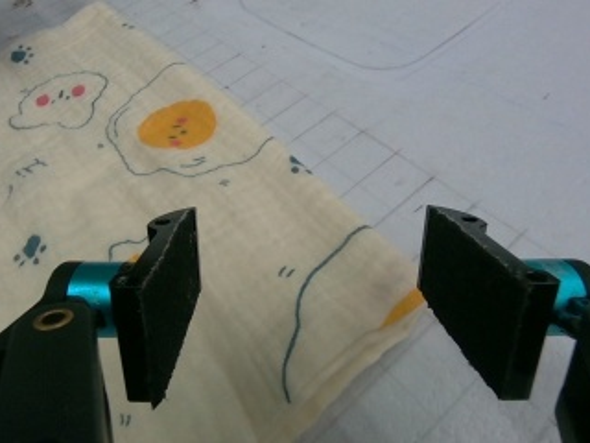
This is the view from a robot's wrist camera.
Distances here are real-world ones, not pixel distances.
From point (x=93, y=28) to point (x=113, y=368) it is 232 millimeters.
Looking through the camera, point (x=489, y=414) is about 118 millimeters away.
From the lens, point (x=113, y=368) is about 119 millimeters away.
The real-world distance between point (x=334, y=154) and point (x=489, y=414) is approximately 113 millimeters.
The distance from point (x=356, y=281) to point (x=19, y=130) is 201 millimeters.
